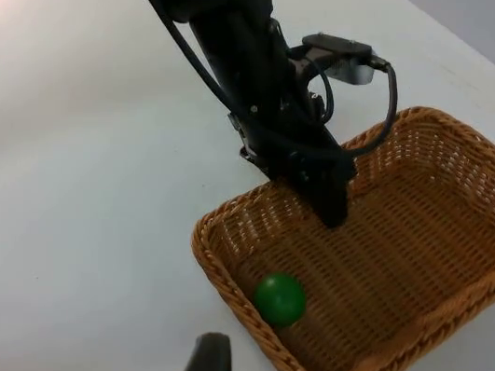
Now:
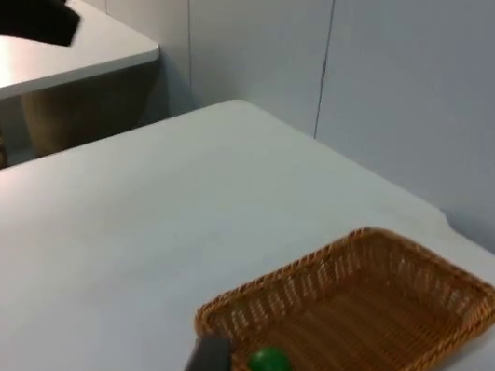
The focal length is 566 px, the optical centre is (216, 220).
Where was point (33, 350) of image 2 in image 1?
[0, 254]
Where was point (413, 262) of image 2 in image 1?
[469, 157]
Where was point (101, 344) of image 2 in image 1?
[81, 250]
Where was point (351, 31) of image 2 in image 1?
out of view
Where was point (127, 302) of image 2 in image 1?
[113, 194]
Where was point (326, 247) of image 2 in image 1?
[362, 136]
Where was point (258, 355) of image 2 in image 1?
[266, 283]
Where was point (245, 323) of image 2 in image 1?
[254, 234]
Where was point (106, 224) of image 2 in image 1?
[88, 83]
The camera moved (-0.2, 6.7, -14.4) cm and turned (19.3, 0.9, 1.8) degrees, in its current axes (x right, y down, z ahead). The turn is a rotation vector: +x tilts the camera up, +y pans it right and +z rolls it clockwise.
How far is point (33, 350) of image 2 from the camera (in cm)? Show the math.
Same point in image 1: (0, 254)
Lens distortion: small
Without the rotation = (0, 254) rotated by (-19.3, -0.9, -1.8) degrees = (-25, 466)
Disparity in y = 466 - 350 = 116 px
Pixels from centre = 466 - 220 = 246 px
Depth = (focal length * move down - pixels from centre * move ahead) / disparity = (566 * 6.7 - 246 * (-14.4)) / 116 = (3792.2 - (-3542.4)) / 116 = 7334.6 / 116 = 63.2 cm
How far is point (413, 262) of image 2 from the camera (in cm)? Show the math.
Same point in image 1: (469, 157)
Lens distortion: small
Without the rotation = (469, 157) rotated by (-19.3, -0.9, -1.8) degrees = (464, 342)
Disparity in y = 342 - 262 = 80 px
Pixels from centre = 342 - 220 = 122 px
Depth = (focal length * move down - pixels from centre * move ahead) / disparity = (566 * 6.7 - 122 * (-14.4)) / 80 = (3792.2 - (-1756.8)) / 80 = 5549 / 80 = 69.4 cm
